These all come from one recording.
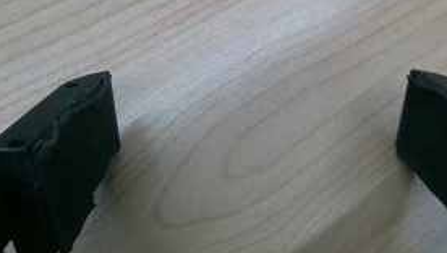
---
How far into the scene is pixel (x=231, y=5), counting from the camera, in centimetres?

11.8 cm.

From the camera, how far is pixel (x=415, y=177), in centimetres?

9.7 cm.

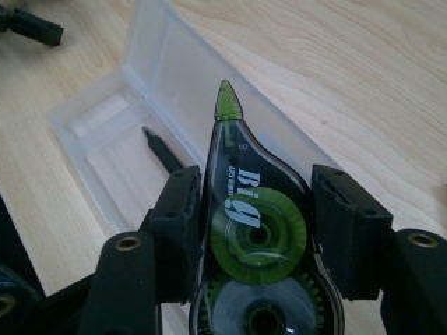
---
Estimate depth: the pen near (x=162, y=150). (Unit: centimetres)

23.1 cm.

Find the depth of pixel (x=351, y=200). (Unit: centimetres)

7.6 cm.

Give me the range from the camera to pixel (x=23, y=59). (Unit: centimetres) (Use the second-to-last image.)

11.2 cm.

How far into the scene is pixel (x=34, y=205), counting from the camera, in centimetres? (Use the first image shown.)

6.5 cm.

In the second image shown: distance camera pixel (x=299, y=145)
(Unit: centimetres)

23.0 cm.

